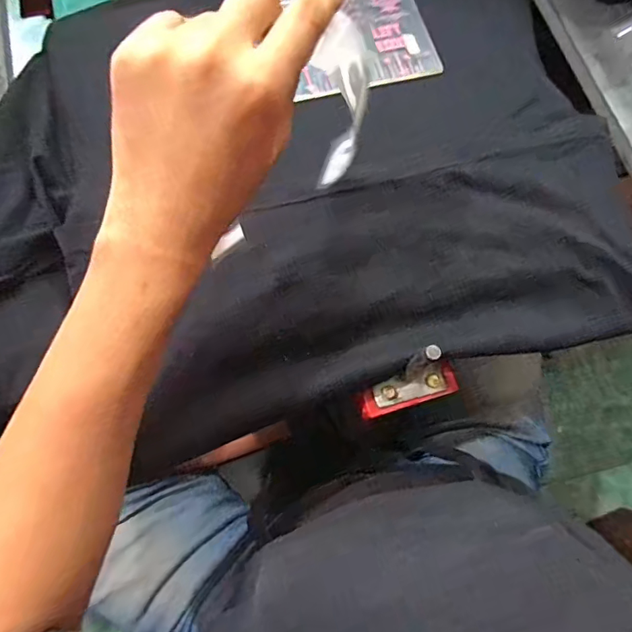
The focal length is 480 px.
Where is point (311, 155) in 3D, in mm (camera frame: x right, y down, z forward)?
(-4, -133, 387)

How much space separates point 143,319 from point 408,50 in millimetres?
385

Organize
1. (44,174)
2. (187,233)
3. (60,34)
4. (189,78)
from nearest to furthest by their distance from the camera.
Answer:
1. (189,78)
2. (187,233)
3. (44,174)
4. (60,34)

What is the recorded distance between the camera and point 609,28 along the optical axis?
0.466 metres

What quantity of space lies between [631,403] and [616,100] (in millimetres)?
1120

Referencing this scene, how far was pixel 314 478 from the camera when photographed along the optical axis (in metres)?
0.561

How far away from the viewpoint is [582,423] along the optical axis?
1.281m

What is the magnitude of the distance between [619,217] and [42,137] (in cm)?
51.1

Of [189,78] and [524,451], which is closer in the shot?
[189,78]

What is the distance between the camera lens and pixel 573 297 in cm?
41.0

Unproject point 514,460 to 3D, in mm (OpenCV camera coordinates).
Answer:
(218, 157, 536)

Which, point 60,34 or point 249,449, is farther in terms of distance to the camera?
point 249,449

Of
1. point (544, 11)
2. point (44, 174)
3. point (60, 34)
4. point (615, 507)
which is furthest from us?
point (615, 507)

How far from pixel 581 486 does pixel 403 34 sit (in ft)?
3.952

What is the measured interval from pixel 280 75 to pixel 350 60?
2.50 inches

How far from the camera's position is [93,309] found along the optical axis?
23.6 centimetres

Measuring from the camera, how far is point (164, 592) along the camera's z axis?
0.494 metres

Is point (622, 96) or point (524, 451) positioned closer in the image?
point (622, 96)

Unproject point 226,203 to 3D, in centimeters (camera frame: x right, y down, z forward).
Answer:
(-4.4, -5.6, 23.3)

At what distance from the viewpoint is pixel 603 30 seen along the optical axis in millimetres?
469

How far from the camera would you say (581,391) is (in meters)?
1.313

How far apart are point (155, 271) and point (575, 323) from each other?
0.347 metres

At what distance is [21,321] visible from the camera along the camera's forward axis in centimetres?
37.3
